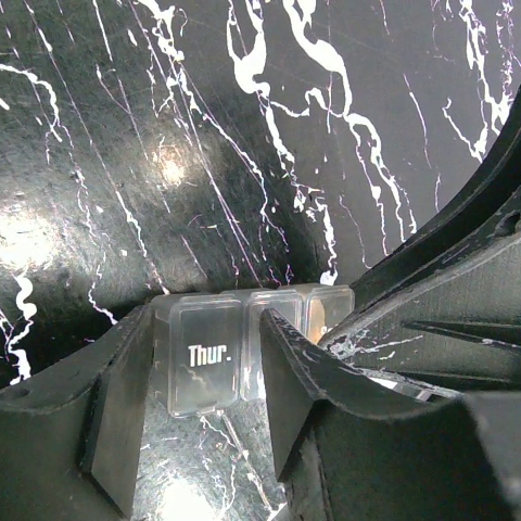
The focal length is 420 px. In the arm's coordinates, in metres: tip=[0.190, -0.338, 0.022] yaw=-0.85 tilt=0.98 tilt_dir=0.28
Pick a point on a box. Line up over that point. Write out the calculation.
Box: at (204, 352)
Where the gripper would land: (205, 319)
Error right in the picture ≈ -0.006 m
Error up in the picture ≈ -0.010 m
Picture right, in the arm's axes = (cos(yaw), sin(yaw)) = (cos(-0.85), sin(-0.85)) = (0.660, -0.751)
Picture up, in the arm's axes = (-sin(yaw), cos(yaw)) = (0.751, 0.660)
Move = error right × picture right + error up × picture up = -0.006 × (0.660, -0.751) + (-0.010) × (0.751, 0.660) = (-0.011, -0.002) m
Target = tip + move = (0.190, -0.338) + (-0.011, -0.002) = (0.179, -0.340) m
Distance to move = √((-0.011)² + (-0.002)²) = 0.011 m
Already lined up (within 0.02 m)? 0.011 < 0.02, so yes
